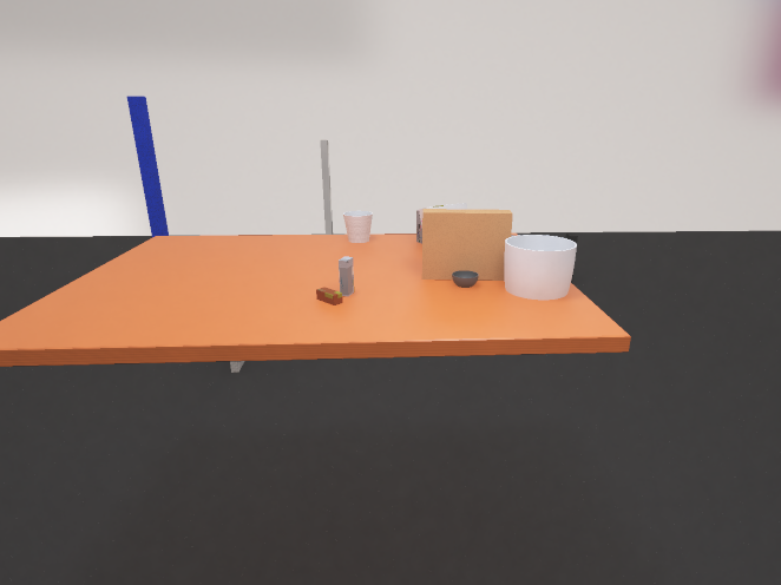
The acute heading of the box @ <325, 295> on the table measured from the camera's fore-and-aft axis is 46 deg.
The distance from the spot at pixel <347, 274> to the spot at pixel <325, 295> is 5.9 centimetres.
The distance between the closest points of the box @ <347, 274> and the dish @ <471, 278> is 19.9 centimetres.
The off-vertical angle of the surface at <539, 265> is 1 deg.
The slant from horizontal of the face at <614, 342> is 88 deg.
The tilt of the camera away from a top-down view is 71 deg.
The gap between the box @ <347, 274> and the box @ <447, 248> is 15.7 centimetres.
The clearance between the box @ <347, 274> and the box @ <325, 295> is 2.2 centimetres.
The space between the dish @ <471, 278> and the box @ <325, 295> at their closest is 23.2 centimetres.
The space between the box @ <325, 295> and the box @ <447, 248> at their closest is 20.6 centimetres.
